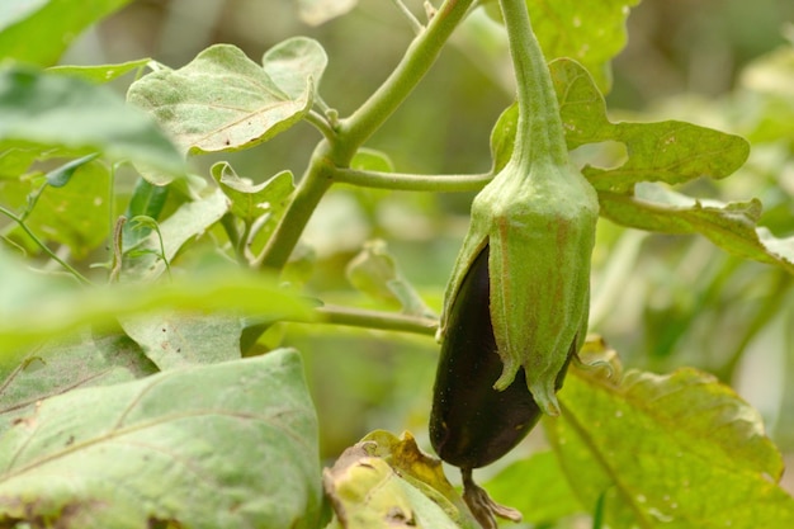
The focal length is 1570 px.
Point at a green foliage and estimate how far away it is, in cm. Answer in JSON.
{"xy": [231, 95], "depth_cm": 46.7}
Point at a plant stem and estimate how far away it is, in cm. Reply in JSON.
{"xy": [411, 180], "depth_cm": 48.9}
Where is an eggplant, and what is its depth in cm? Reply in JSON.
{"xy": [473, 379], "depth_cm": 46.4}
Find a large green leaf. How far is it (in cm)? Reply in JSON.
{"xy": [638, 140], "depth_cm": 49.6}
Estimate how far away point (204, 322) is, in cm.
44.4
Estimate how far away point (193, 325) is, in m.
0.443
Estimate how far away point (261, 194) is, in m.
0.480
